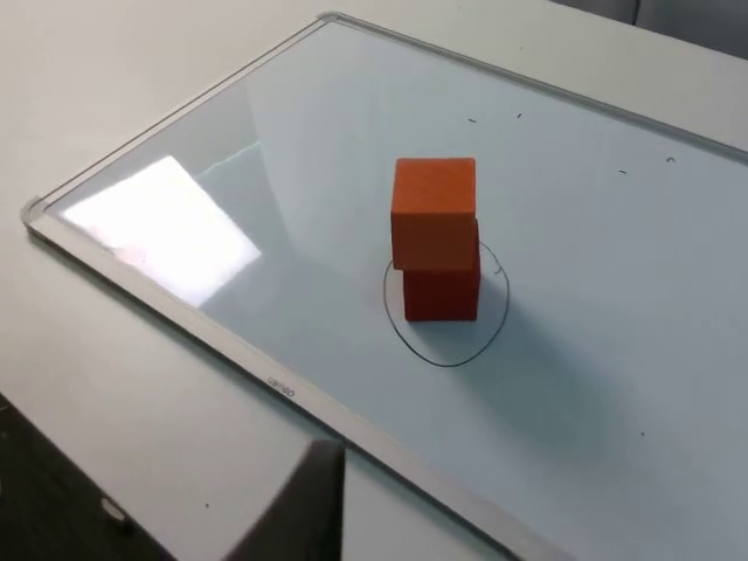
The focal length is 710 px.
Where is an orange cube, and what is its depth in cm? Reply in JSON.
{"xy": [435, 233], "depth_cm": 41.4}
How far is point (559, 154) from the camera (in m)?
0.593
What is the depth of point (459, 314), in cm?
47.2
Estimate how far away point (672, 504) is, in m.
0.390
